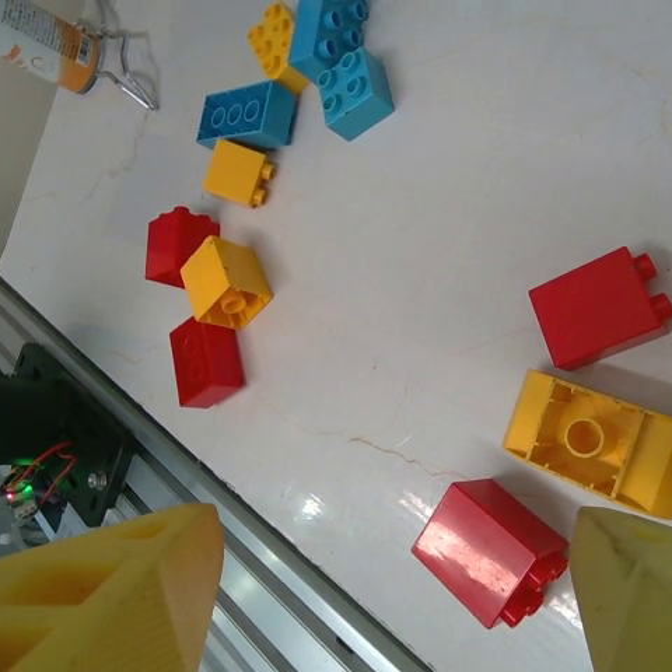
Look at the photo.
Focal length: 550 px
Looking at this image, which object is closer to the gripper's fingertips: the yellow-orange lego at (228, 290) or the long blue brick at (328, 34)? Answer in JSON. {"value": "yellow-orange lego"}
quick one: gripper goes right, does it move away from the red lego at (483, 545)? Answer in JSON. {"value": false}
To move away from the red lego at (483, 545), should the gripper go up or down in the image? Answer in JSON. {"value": "up"}
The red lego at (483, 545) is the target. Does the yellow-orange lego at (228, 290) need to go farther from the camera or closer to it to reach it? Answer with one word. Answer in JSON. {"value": "closer"}
